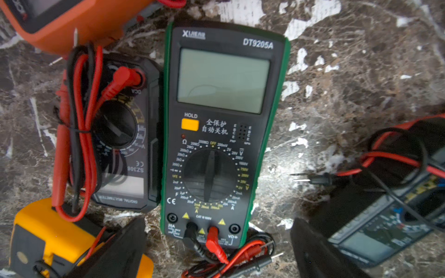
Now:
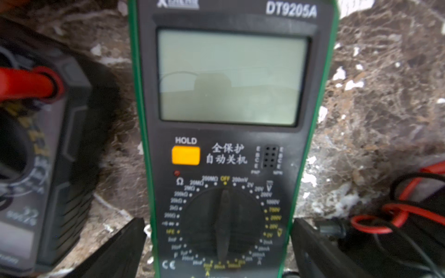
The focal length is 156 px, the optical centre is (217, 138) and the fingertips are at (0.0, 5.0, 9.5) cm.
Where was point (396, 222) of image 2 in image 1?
[364, 164]
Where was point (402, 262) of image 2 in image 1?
[366, 190]
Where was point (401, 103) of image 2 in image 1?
[370, 80]
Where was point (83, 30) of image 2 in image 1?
[145, 42]
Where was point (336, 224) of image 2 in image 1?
[325, 177]
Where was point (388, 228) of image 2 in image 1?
[359, 169]
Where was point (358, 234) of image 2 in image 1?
[343, 183]
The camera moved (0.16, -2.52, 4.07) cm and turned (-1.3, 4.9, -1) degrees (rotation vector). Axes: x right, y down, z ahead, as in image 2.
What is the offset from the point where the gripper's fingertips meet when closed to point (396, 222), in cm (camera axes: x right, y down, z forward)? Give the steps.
Same point in image 1: (364, 164)
Lens distortion: small
Corrected for the turn = (364, 164) rotated by (1.3, -4.9, 1) degrees = (340, 161)
Parallax in y = 161 - 222 = -61 px
Pixels from centre = 161 - 138 = 23 px
Depth = (focal length * move down - pixels from centre * move ahead) / parallax = (156 * (-2.52) - 23 * 4.07) / (-61) = (-393.12 - 93.61) / (-61) = -486.73 / (-61) = 8.0 cm
Right of the camera ≈ 9.2 cm
Down from the camera ≈ 4.0 cm
From the fingertips = (right, down, depth) - fingertips = (9.2, 4.0, 8.0) - (0.0, 5.0, 9.5) = (9.2, -1.0, -1.5) cm
Between the fingers? no
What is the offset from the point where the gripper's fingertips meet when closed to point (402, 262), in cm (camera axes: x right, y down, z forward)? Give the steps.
Same point in image 1: (366, 190)
Lens distortion: small
Corrected for the turn = (366, 190) rotated by (1.3, -4.9, 1) degrees = (341, 185)
Parallax in y = 185 - 262 = -77 px
Pixels from centre = 185 - 138 = 47 px
Depth = (focal length * move down - pixels from centre * move ahead) / parallax = (156 * (-2.52) - 47 * 4.07) / (-77) = (-393.12 - 191.29) / (-77) = -584.41 / (-77) = 7.6 cm
Right of the camera ≈ 9.0 cm
Down from the camera ≈ 5.6 cm
From the fingertips = (right, down, depth) - fingertips = (9.0, 5.6, 7.6) - (0.0, 5.0, 9.5) = (9.0, 0.6, -1.9) cm
Between the fingers? no
